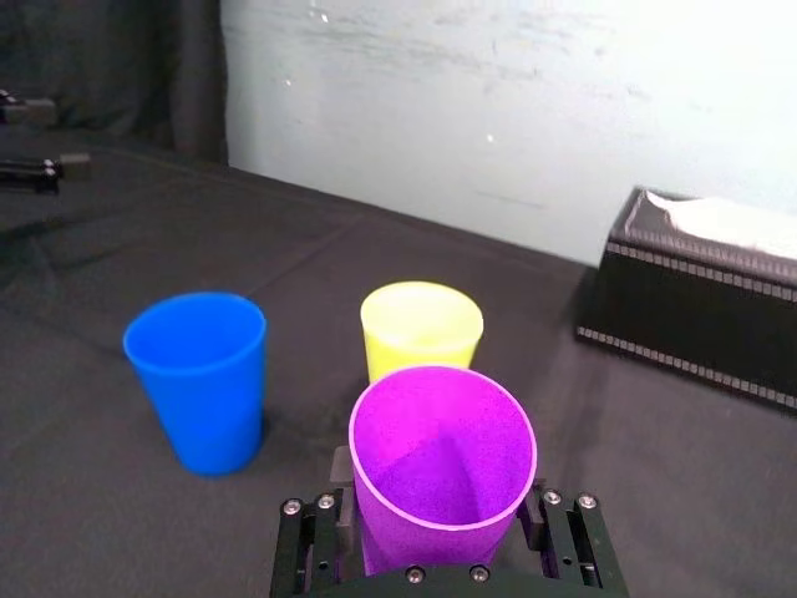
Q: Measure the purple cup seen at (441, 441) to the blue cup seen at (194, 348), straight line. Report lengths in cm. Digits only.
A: 15.7
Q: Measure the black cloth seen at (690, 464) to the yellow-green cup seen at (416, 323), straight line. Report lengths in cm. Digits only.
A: 18.6
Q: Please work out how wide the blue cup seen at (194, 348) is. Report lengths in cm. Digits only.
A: 5.6
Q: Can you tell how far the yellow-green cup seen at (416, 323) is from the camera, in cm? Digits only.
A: 28.9
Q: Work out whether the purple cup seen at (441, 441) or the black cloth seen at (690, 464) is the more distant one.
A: black cloth
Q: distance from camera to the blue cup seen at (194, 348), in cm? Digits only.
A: 27.0
